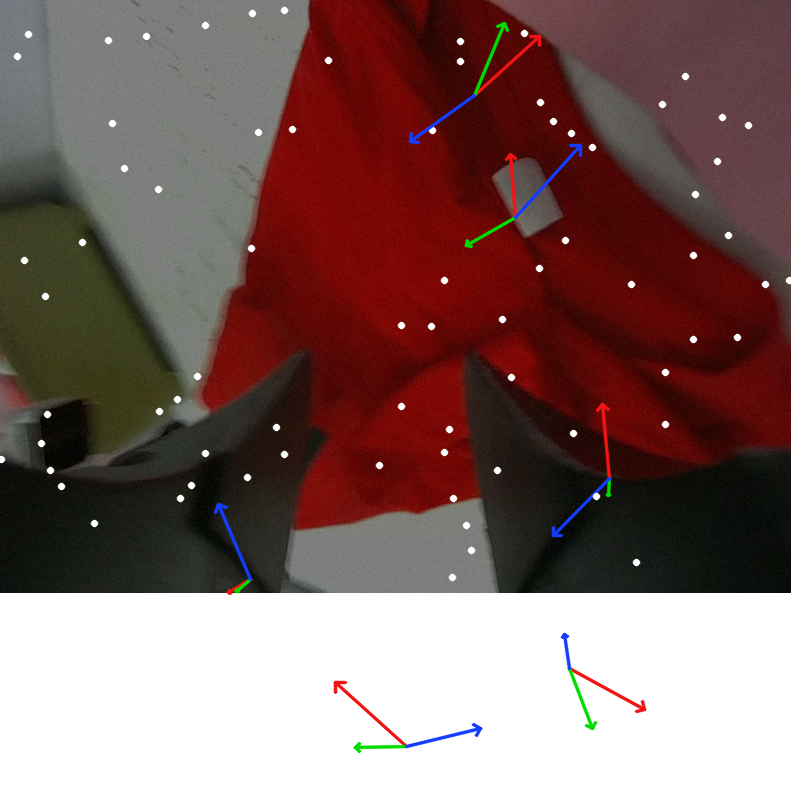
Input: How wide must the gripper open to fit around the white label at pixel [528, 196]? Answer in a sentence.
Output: Measured across, the white label at pixel [528, 196] comes to 15 mm.
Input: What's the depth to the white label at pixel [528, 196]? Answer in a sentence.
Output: The depth of the white label at pixel [528, 196] is 166 mm.
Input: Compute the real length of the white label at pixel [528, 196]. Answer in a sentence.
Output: Based on the photo, the length of the white label at pixel [528, 196] is estimated at 25 mm.
